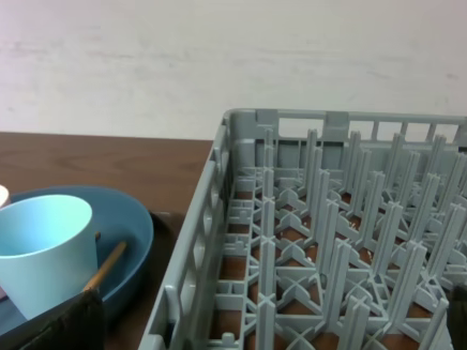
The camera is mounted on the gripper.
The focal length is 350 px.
If the gripper slid straight sideways into the light-blue cup, which side of the light-blue cup, as the camera sees it, would take the hit, left or right?
right
After a quarter turn to the right, which edge would the light-blue cup be closer to, the bottom or top?
top
